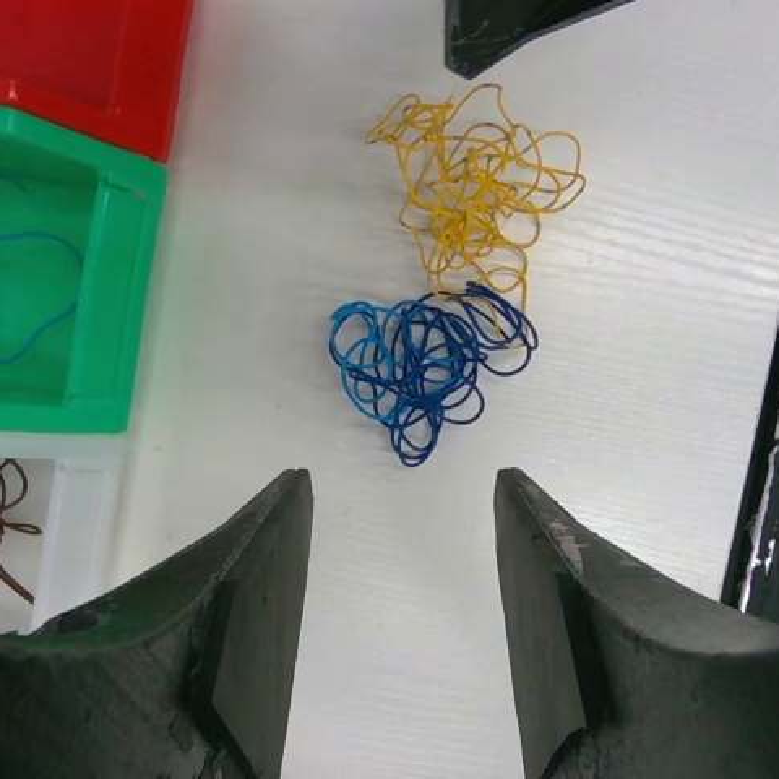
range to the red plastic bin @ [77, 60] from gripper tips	29.8 centimeters
